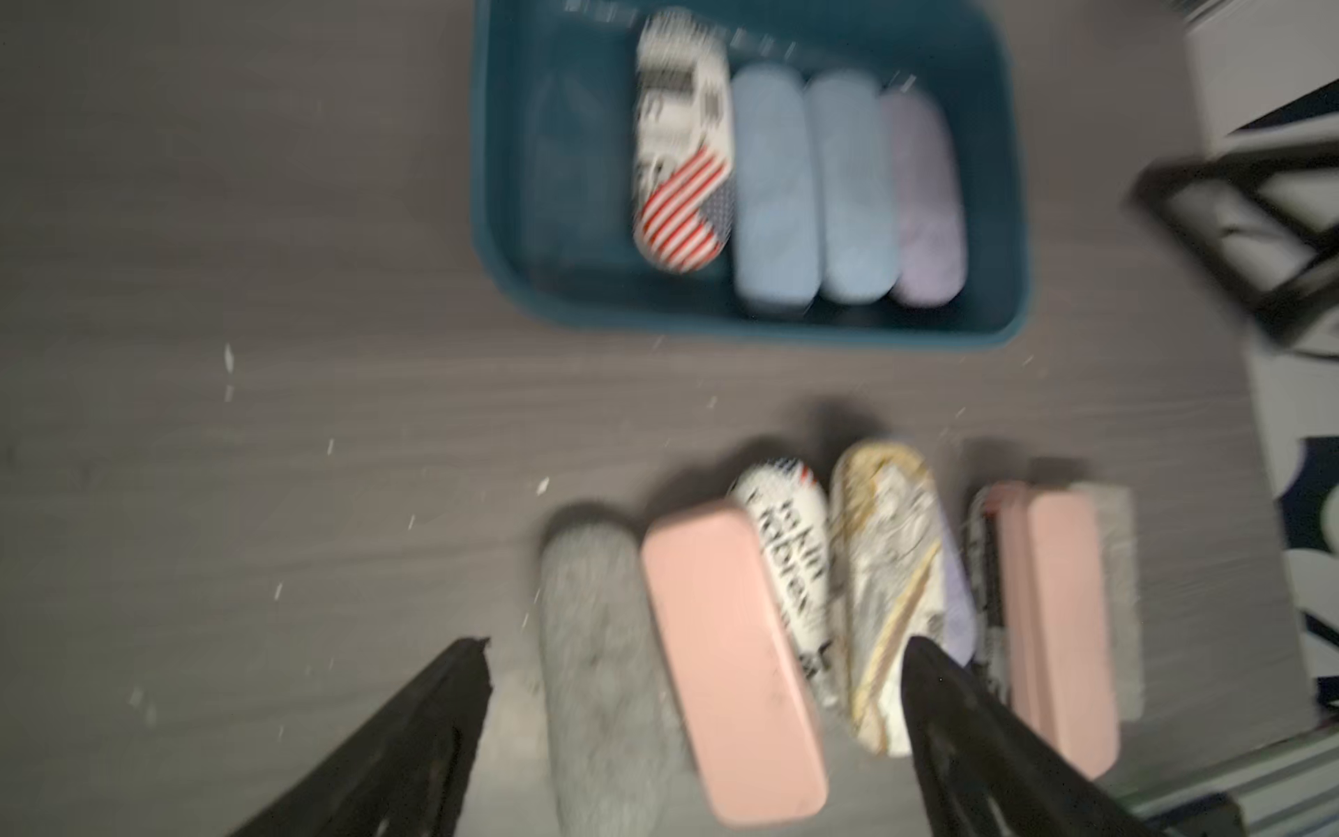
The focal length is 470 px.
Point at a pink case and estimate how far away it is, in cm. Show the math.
Location: (750, 719)
Edge pixels: (675, 685), (791, 651)
Apparent span = √((791 − 675)² + (685 − 651)²) = 121 px
Actual span ≈ 6.7 cm
Depth = focal length × actual span ÷ apparent span = 470 × 6.7 ÷ 121 = 26.0 cm
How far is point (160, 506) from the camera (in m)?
0.233
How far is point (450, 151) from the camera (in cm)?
29.3
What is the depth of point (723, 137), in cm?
29.5
